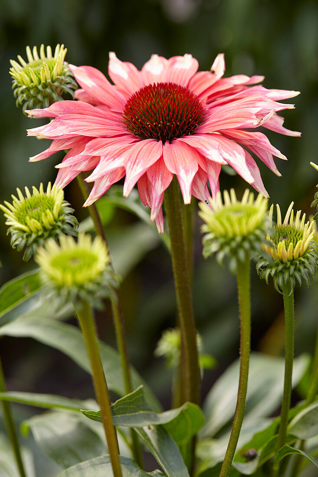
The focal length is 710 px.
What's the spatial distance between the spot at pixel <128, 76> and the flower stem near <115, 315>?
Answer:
10.7 cm
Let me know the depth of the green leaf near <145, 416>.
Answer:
27.1 cm
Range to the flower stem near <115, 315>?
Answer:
30.7 cm
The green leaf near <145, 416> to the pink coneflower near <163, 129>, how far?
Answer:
11.5 cm
